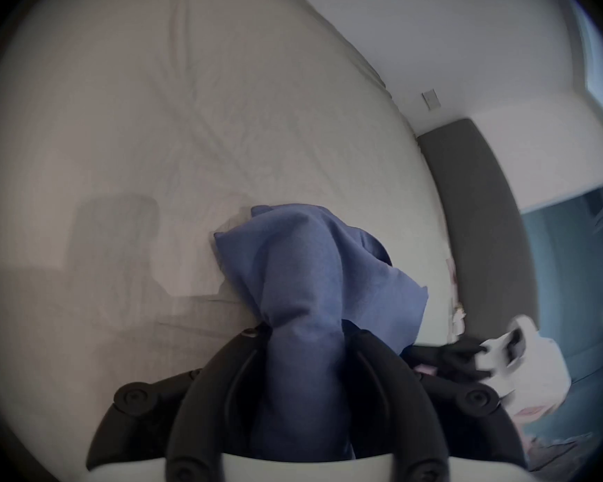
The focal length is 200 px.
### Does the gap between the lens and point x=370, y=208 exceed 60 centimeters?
Nope

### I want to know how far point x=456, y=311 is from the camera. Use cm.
72.8

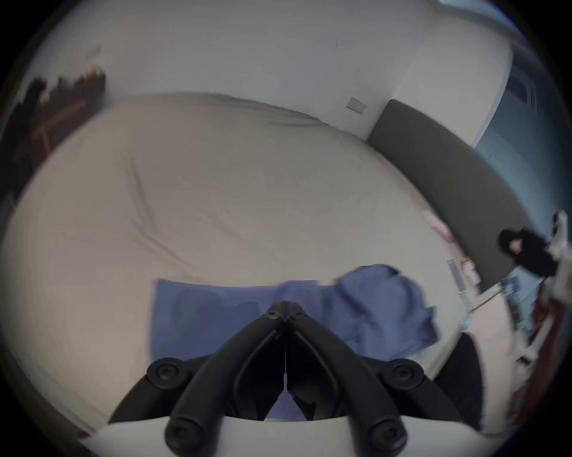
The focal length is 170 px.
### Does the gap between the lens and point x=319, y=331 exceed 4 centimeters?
Yep

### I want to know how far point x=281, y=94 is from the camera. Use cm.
95.6

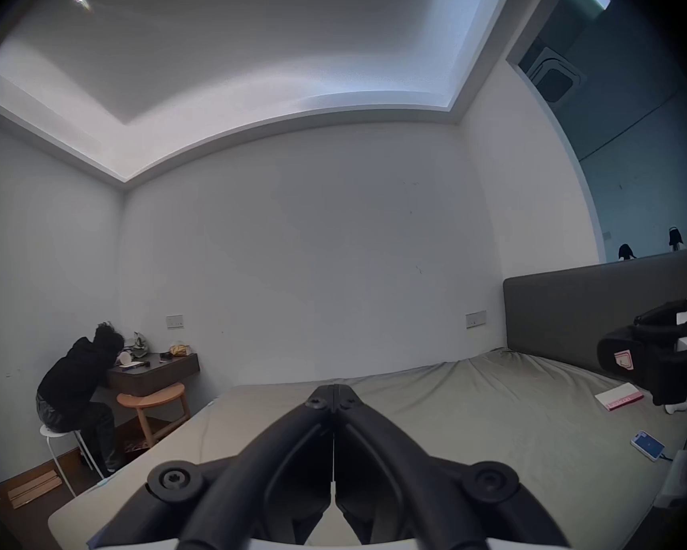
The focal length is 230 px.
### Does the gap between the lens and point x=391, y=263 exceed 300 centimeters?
Nope

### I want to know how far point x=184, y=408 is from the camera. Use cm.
101.6

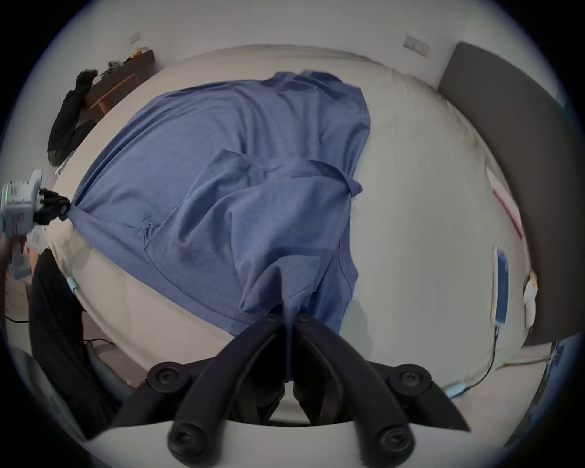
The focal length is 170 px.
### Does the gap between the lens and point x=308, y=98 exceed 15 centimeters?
Yep

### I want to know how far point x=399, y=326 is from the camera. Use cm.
14.4

